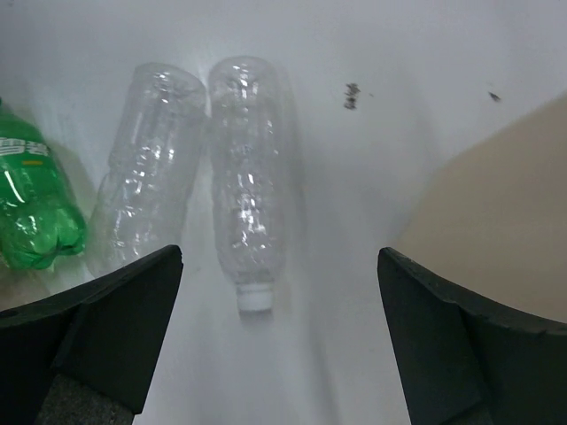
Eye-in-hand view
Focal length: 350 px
> If the green bottle seen at 42,223 gets towed away from the middle of the image, which side goes first, right or left?
(1) right
(2) left
(2)
> Which way, right or left in the image, would the green bottle seen at 42,223 be shoved if the white cap seen at 254,297 were pushed straight into it?
(1) right
(2) left
(2)
